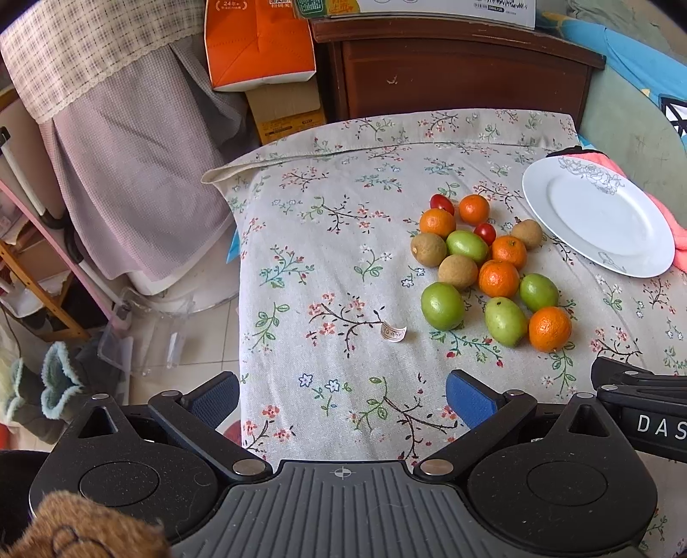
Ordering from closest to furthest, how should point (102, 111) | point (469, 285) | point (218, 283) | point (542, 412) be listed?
point (542, 412), point (469, 285), point (102, 111), point (218, 283)

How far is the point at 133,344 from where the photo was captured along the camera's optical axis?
24.18 inches

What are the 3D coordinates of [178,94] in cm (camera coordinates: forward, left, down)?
(36.4, 24.9, -30.5)

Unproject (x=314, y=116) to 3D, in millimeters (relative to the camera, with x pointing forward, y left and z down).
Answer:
(520, 54, -330)

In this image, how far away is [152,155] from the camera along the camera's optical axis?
0.404m

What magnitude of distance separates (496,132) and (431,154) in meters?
0.127

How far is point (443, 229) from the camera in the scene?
0.811 feet

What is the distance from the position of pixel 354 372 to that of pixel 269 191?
0.776 ft

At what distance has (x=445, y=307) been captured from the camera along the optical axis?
20.1cm

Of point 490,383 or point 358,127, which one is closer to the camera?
point 490,383

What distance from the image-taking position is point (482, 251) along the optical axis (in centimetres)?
22.9

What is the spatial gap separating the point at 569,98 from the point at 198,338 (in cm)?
85.6

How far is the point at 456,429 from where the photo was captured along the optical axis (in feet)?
0.569

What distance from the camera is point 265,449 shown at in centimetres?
17.9

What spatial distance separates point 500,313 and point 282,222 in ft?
0.698

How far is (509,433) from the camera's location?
7.2 cm

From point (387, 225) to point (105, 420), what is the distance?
0.860ft

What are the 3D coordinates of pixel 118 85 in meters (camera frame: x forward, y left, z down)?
(0.300, 0.327, -0.307)

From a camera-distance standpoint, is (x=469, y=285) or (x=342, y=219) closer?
(x=469, y=285)

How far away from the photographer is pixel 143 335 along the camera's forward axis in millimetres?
629

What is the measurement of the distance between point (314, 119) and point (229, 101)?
163 mm

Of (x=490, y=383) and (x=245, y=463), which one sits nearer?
(x=245, y=463)

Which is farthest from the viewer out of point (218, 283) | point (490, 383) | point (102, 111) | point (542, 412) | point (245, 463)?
point (218, 283)
